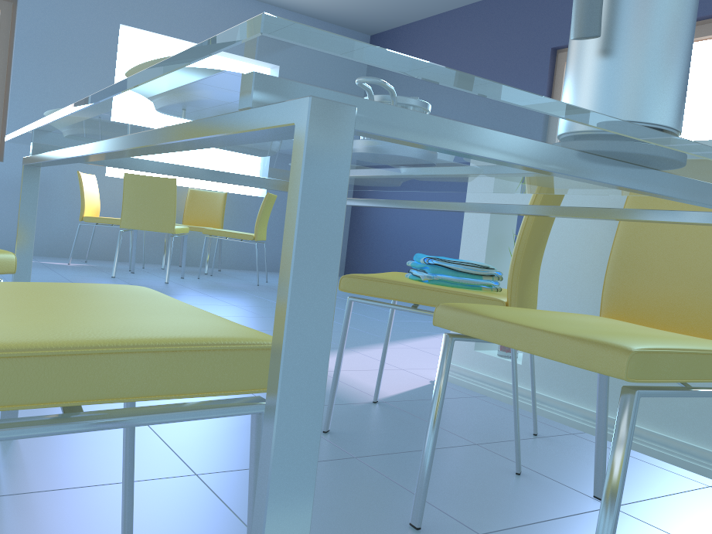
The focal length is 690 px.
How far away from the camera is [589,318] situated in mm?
1188

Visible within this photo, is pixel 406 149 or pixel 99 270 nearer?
pixel 406 149

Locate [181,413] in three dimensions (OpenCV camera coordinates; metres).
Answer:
(-0.14, 0.11, 0.54)

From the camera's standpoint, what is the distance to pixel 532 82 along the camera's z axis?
5.11 metres

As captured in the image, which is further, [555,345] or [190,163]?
[190,163]

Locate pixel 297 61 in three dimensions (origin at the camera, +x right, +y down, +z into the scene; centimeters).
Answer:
(-4, -12, 41)

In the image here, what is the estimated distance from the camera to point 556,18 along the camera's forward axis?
4.95 meters

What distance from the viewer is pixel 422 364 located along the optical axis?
2652mm

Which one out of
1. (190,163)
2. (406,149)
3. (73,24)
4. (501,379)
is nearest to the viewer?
(406,149)

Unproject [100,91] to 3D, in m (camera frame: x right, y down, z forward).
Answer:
(-0.25, -0.17, 0.67)

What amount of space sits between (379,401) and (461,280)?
56cm

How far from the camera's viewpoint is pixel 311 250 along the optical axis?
1.29ft

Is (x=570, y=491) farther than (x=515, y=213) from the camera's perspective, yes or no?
Yes

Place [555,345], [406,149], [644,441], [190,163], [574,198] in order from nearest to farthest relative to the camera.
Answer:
[406,149]
[555,345]
[190,163]
[644,441]
[574,198]

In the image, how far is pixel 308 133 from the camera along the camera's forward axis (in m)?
0.38

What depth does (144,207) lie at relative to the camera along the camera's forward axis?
4.58 meters

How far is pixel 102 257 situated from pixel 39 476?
4919 millimetres

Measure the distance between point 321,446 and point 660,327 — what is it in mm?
751

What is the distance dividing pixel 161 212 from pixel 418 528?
381 centimetres

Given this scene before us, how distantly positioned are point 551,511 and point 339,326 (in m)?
2.21

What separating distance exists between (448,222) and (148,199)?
249 cm

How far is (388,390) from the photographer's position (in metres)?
2.14

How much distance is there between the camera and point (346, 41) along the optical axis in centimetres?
39
